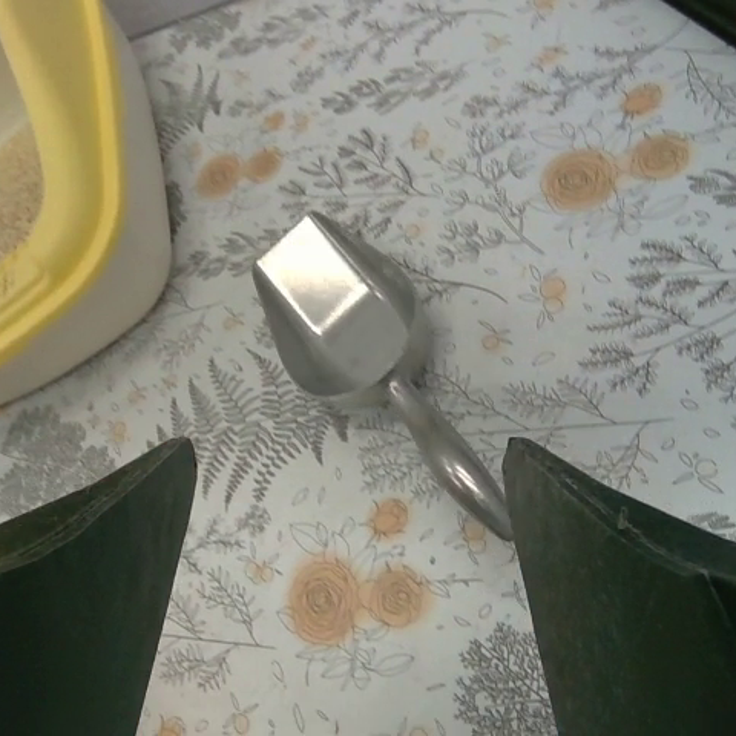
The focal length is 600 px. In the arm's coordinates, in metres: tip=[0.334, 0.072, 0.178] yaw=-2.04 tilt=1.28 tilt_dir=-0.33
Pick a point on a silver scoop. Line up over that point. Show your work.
Silver scoop: at (348, 325)
Spot straight below the gripper: (477, 518)
Gap right in the picture ≈ -0.061 m
Gap up in the picture ≈ 0.103 m
Picture right, in the arm's axes = (cos(yaw), sin(yaw)) = (cos(-2.04), sin(-2.04)) = (-0.452, -0.892)
Picture up, in the arm's axes = (-sin(yaw), cos(yaw)) = (0.892, -0.452)
Move = gap right × picture right + gap up × picture up = -0.061 × (-0.452, -0.892) + 0.103 × (0.892, -0.452) = (0.119, 0.008) m
Target = tip + move = (0.334, 0.072) + (0.119, 0.008) = (0.453, 0.080) m
Distance to move = √(0.119² + 0.008²) = 0.119 m
Lined up to begin with (within 0.02 m)? 0.119 ≥ 0.02, so no
